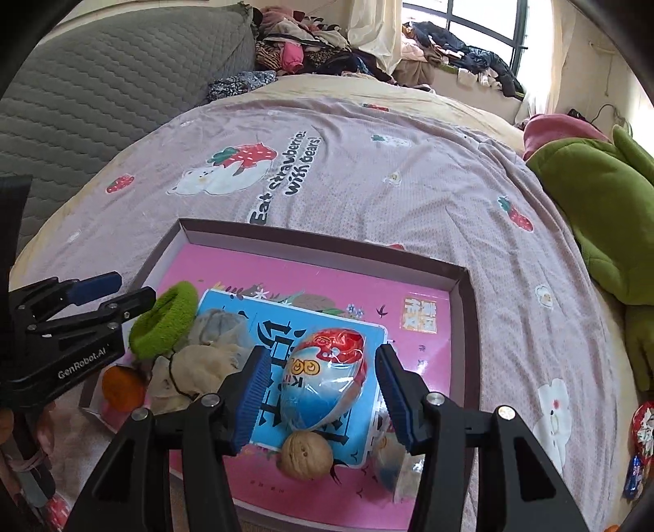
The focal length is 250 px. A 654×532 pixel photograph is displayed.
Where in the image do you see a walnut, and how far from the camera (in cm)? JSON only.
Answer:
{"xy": [306, 450], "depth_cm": 12.7}

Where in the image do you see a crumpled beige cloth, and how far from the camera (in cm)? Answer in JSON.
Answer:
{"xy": [200, 364], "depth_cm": 13.5}

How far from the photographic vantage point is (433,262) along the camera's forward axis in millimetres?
211

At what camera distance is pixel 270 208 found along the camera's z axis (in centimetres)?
28.4

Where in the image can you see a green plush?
[605, 213]

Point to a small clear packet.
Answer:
[392, 462]

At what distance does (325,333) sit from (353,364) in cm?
2.6

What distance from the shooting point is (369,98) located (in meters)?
0.699

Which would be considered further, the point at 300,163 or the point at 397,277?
the point at 300,163

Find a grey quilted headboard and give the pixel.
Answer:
(102, 94)

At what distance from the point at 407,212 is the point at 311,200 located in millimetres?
119

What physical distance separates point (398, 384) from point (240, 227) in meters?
0.207

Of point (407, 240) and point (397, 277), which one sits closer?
point (397, 277)

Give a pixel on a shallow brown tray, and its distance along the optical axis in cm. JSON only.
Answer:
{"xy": [327, 241], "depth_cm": 22.3}

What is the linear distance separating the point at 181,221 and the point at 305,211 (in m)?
0.144

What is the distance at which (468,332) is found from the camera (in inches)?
7.08

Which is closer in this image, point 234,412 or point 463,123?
point 234,412

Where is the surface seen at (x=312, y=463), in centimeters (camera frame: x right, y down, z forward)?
(-0.7, 10.5, 12.3)

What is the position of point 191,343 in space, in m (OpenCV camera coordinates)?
(-0.091, 0.039, 0.151)

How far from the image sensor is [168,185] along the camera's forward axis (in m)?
0.319

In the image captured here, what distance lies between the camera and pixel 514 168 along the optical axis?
1.205 ft

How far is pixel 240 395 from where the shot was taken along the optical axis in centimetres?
8.1

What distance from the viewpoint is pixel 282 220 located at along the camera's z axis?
0.275 m
